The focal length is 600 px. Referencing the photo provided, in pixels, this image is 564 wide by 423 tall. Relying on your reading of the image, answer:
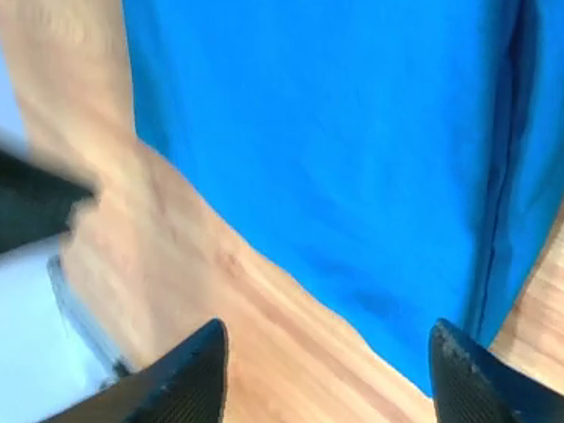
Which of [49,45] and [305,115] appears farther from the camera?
[49,45]

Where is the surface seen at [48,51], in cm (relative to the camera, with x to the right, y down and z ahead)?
(-19.1, -13.1, 51.4)

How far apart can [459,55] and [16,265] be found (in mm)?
775

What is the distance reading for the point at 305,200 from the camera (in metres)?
0.233

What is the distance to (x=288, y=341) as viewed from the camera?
338 millimetres

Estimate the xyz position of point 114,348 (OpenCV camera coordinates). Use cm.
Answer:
(-19.9, 16.4, 71.6)

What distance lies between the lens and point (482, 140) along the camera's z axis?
0.153 meters

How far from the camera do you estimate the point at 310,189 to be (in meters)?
0.228

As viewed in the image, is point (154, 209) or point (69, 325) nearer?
point (154, 209)

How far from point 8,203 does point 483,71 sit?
22.6 cm

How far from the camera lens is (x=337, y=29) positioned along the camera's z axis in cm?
18.8

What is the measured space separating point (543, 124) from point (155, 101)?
0.705ft

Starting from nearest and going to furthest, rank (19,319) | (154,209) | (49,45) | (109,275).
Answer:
(154,209)
(49,45)
(109,275)
(19,319)

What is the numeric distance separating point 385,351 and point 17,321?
0.747 meters

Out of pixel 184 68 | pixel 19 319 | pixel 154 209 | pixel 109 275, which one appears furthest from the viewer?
pixel 19 319

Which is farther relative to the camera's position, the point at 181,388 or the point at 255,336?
the point at 255,336

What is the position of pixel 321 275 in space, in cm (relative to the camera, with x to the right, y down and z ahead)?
(1.6, 2.5, 23.4)

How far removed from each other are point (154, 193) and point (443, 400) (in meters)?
0.332

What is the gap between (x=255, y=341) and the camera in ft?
1.238

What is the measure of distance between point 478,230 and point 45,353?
0.854 m

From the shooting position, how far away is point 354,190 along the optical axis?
0.676 feet

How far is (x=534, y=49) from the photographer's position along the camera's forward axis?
0.141m

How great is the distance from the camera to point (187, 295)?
1.466 feet
